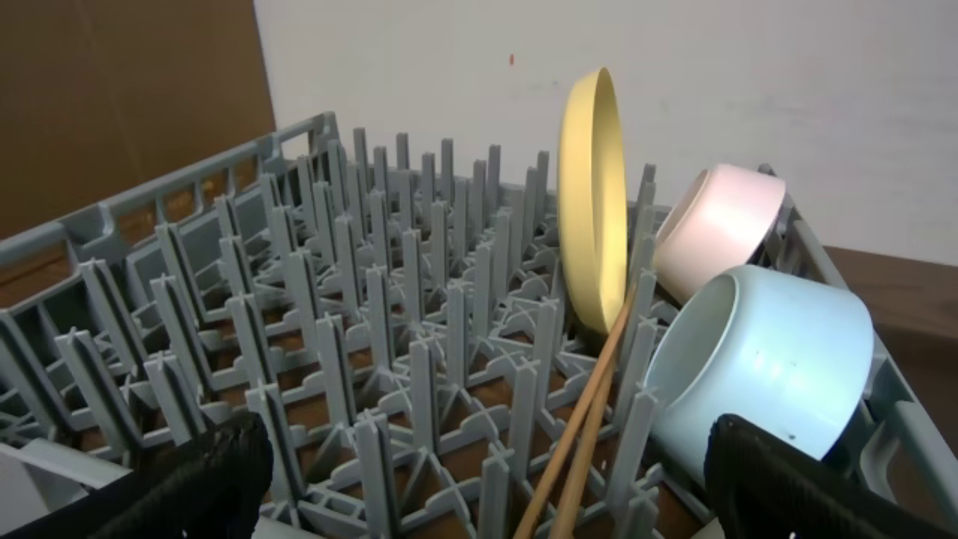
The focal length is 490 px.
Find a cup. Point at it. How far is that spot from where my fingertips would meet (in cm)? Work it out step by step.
Where the fingertips would meet: at (478, 442), depth ≈ 9.5 cm
Cup: at (764, 354), depth ≈ 19.3 cm
Ahead = object depth − fingertip depth = 19.3 − 9.5 = 9.8 cm
Right of the fingertips ≈ 11.4 cm
Down from the fingertips ≈ 0.0 cm
Distance = √(ahead² + right² + down²) = √(9.8² + 11.4² + 0.0²) = 15.0 cm
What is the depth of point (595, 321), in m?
0.301
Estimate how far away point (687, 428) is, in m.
0.208
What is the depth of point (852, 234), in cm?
53.1
